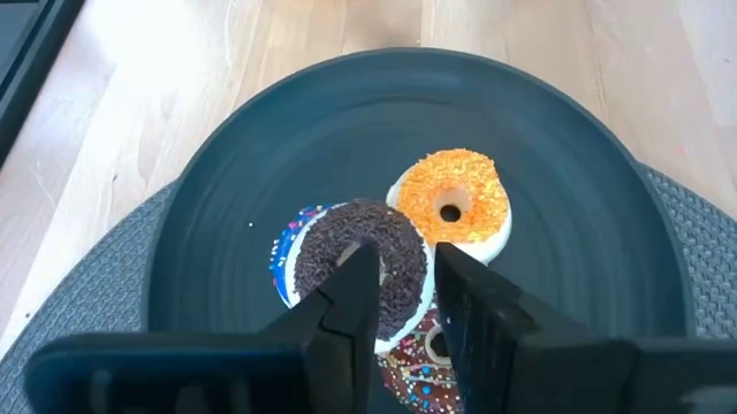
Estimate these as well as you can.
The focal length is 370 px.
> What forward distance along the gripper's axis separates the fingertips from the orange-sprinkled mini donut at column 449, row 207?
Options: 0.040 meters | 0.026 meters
0.040 meters
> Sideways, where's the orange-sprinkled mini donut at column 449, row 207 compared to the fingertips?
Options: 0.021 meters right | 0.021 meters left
0.021 meters right
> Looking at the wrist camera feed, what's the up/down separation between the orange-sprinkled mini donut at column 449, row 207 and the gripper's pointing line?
0.005 meters up.
